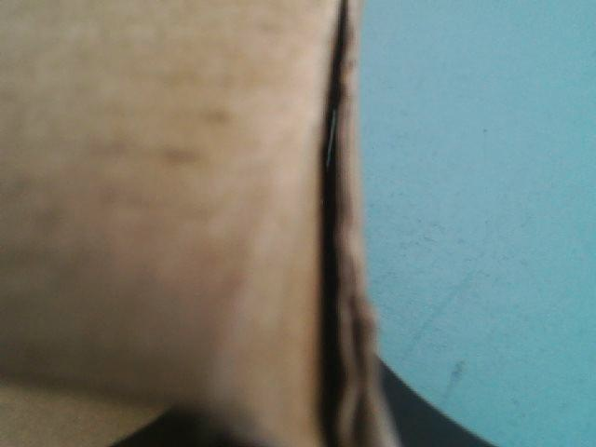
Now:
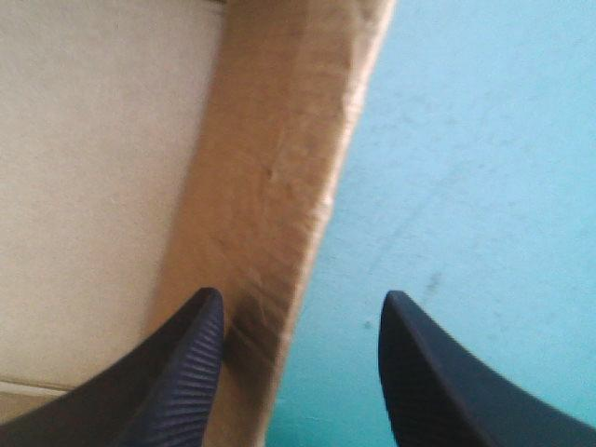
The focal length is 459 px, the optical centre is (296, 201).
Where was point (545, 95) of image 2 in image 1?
[538, 220]
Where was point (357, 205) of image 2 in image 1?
[392, 302]
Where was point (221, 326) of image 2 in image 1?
on the gripper
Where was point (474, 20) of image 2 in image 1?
[477, 166]
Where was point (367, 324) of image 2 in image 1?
hidden
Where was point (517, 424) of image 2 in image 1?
on the gripper
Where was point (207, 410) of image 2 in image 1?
on the gripper
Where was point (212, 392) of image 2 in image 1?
on the gripper
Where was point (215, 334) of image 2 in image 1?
on the gripper
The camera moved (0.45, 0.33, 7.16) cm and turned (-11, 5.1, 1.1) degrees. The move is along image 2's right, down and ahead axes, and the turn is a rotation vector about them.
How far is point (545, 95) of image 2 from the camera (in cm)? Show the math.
Match in image 1: (538, 220)
Lens distortion: small
Corrected for the turn = (538, 220) rotated by (11, -5.1, -1.1) degrees = (490, 128)
Shift in x = 490 - 545 = -55 px
Pixels from centre = 490 - 296 = 194 px
Depth = (focal length · move right - pixels from centre · move ahead) / shift = (459 · 0.45 - 194 · 7.16) / (-55) = (206.55 - 1389.04) / (-55) = -1182.49 / (-55) = 21.5 cm
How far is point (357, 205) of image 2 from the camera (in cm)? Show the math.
Match in image 1: (392, 302)
Lens distortion: small
Corrected for the turn = (392, 302) rotated by (11, -5.1, -1.1) degrees = (349, 210)
Shift in x = 349 - 357 = -8 px, too small to triangulate
Estimated depth ≈ 21.4 cm
